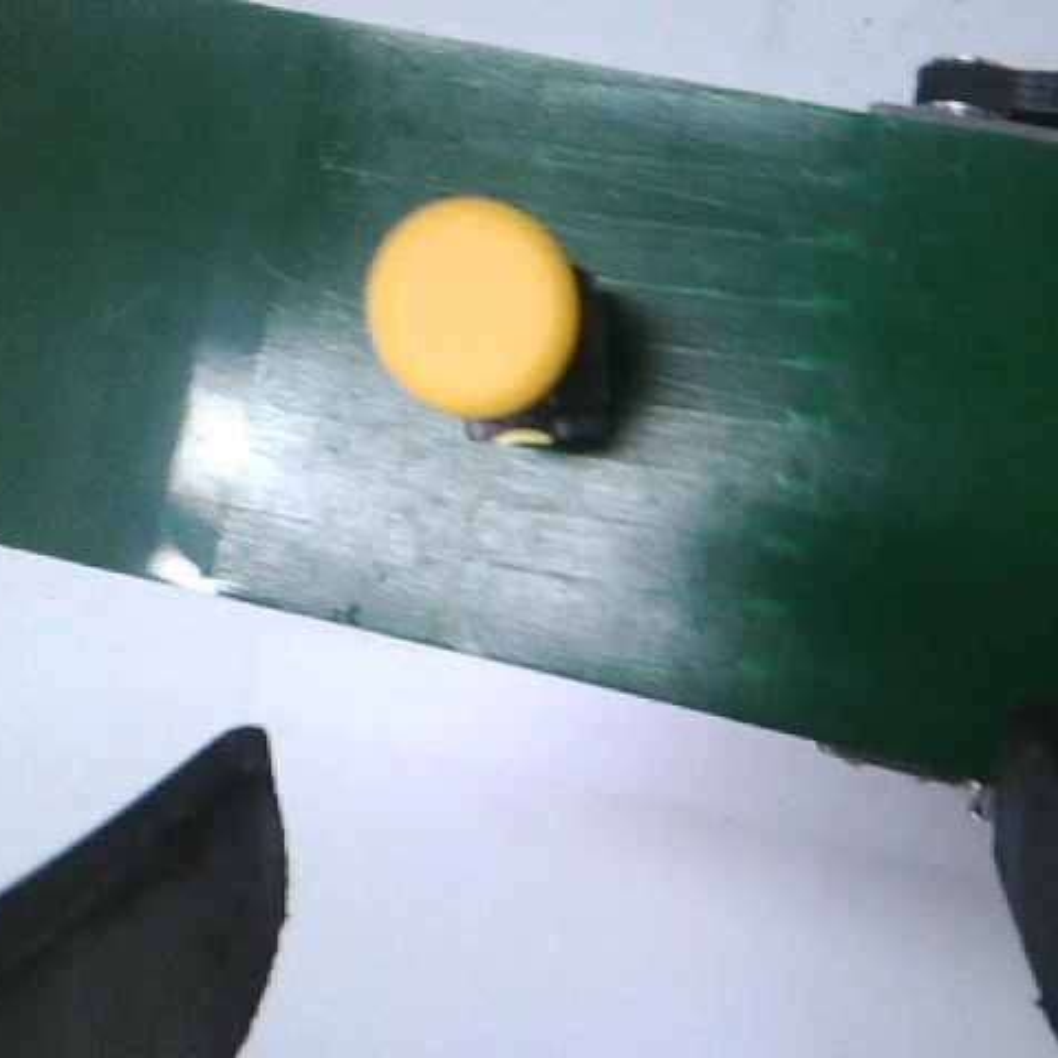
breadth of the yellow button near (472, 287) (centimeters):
4
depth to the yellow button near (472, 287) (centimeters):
19
